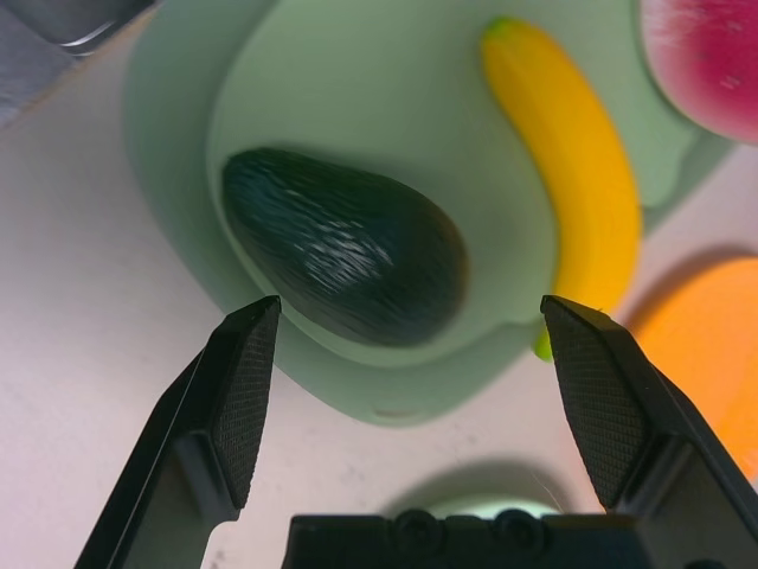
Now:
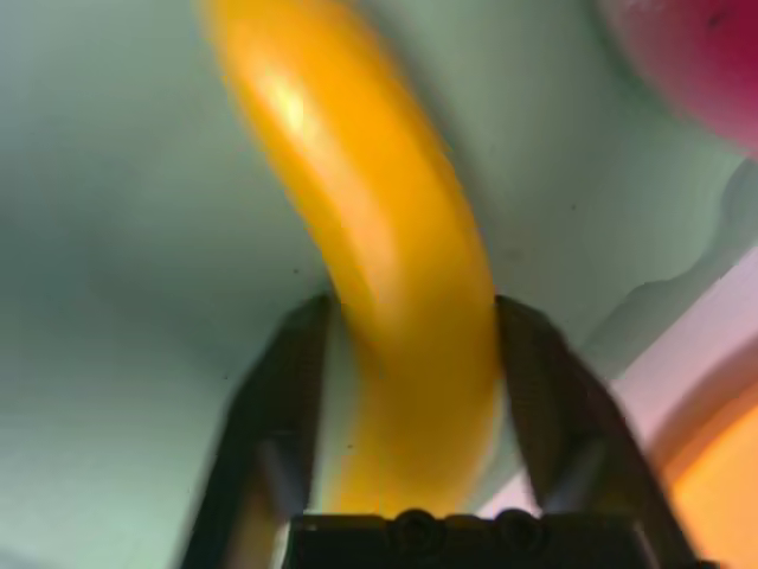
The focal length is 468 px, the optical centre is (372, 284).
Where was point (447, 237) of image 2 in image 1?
[568, 153]
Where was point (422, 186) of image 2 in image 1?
[561, 124]
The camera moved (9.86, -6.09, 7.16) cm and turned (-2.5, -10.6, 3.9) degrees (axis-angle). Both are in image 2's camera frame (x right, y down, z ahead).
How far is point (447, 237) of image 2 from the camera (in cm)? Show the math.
Same point in image 1: (568, 153)
Lens distortion: small
With the camera's turn undone = (568, 153) rotated by (2.5, 10.6, -3.9) degrees = (672, 98)
Parallax in x = 672 − 447 = 225 px
Pixels from centre = 672 − 372 = 300 px
Depth = (focal length × move right − pixels from centre × move ahead) ÷ parallax = (468 × 9.86 − 300 × 7.16) ÷ 225 = (4614.48 − 2148) ÷ 225 = 2466.48 ÷ 225 = 11.0 cm
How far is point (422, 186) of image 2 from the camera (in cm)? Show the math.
Same point in image 1: (561, 124)
Lens distortion: small
With the camera's turn undone = (561, 124) rotated by (2.5, 10.6, -3.9) degrees = (662, 66)
Parallax in x = 662 − 422 = 240 px
Pixels from centre = 662 − 372 = 290 px
Depth = (focal length × move right − pixels from centre × move ahead) ÷ parallax = (468 × 9.86 − 290 × 7.16) ÷ 240 = (4614.48 − 2076.4) ÷ 240 = 2538.08 ÷ 240 = 10.6 cm
